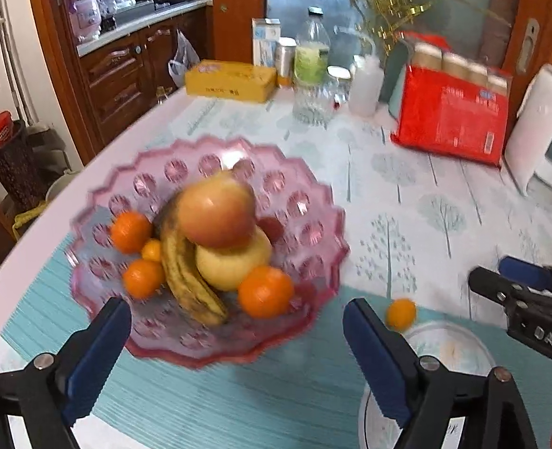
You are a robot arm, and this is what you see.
distant one of the surface at <359, 388>, the surface at <190, 355> ... The surface at <359, 388>.
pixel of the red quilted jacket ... Red quilted jacket not found.
the surface at <287, 208> z distance from camera ... 13.1 inches.
range the pink bowl @ <311, 205> to the surface at <1, 84> ... 57.1 inches.
